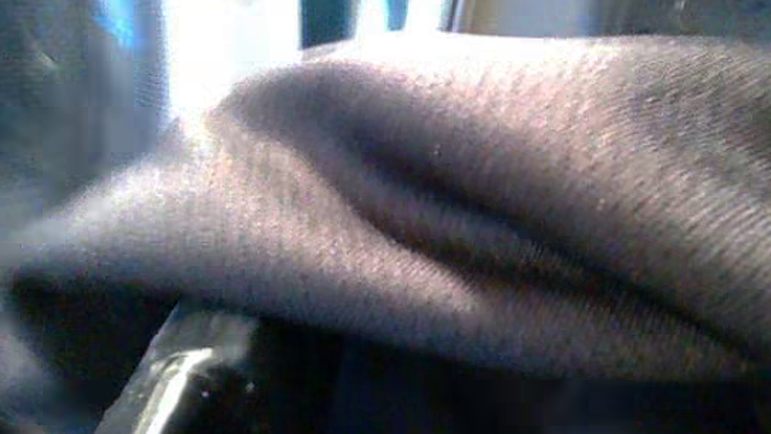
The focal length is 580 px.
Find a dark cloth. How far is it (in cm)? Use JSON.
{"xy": [620, 207], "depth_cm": 5.0}
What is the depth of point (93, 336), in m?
0.07
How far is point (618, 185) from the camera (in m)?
0.05
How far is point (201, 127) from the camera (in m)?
0.06
